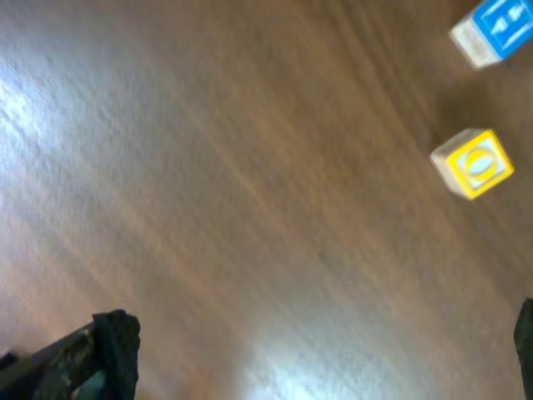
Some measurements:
Operator: aim check on the yellow cube near (473, 162), tolerance 4.5 centimetres
Write 1 for yes and 0 for no.
Robot: 0
Operator: Looking down the gripper's axis, how far ahead of the tips is the yellow cube near (473, 162)?
Robot: Around 12.7 centimetres
